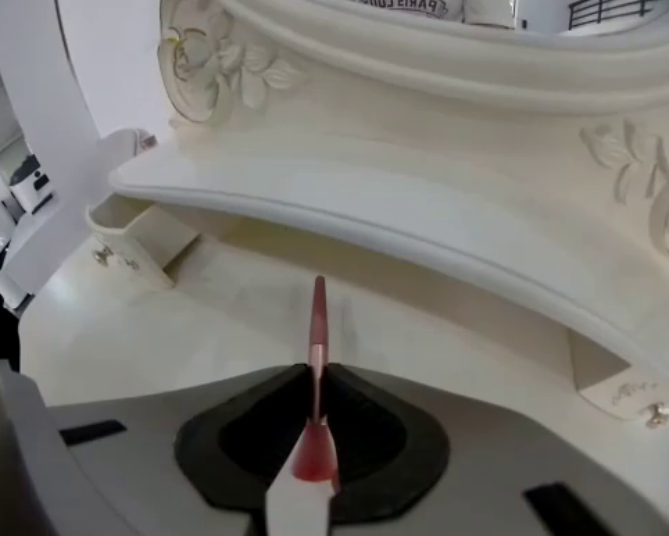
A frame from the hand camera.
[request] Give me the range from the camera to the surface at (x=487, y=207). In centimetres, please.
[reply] Approximately 11.2 cm.
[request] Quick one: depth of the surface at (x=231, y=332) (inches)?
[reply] The surface at (x=231, y=332) sits about 6.2 in away.
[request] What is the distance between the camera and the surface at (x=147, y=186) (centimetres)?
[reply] 13.3 cm, roughly.
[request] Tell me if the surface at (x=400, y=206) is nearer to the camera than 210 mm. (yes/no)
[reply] yes
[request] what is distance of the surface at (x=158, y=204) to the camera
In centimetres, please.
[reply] Around 15.0 cm.
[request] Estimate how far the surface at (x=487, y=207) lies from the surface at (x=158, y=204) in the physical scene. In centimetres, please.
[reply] Close to 25.9 cm.
